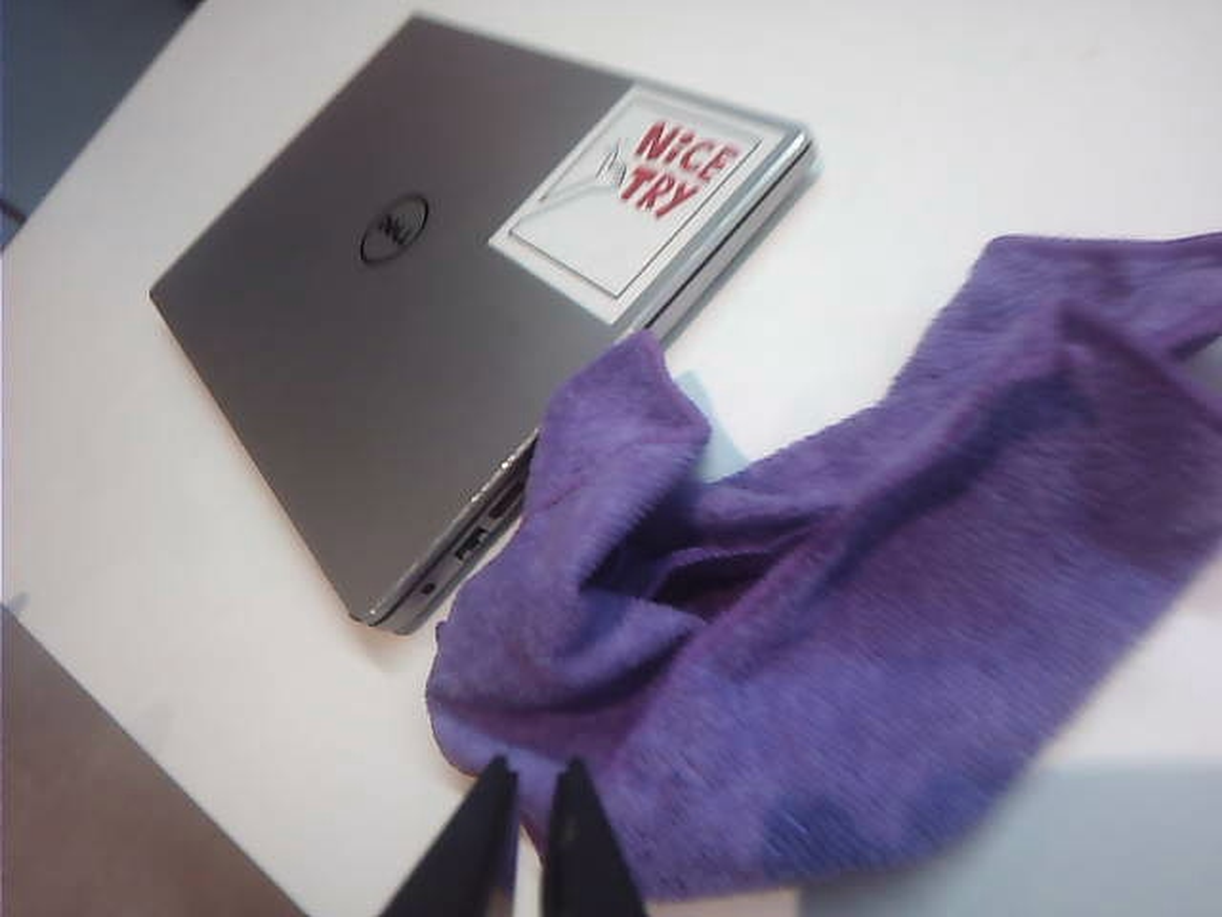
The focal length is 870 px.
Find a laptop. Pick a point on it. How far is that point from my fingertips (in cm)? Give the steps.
Where the fingertips would meet: at (540, 794), depth ≈ 9.6 cm
Laptop: at (382, 323), depth ≈ 36.6 cm
Ahead = object depth − fingertip depth = 36.6 − 9.6 = 27.0 cm
Right of the fingertips ≈ -9.2 cm
Down from the fingertips ≈ -9.3 cm
Straight-line distance = √(ahead² + right² + down²) = √(27.0² + (-9.2)² + (-9.3)²) = 30.0 cm
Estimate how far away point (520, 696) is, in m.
0.223
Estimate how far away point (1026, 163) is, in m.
0.270
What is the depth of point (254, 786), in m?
0.302
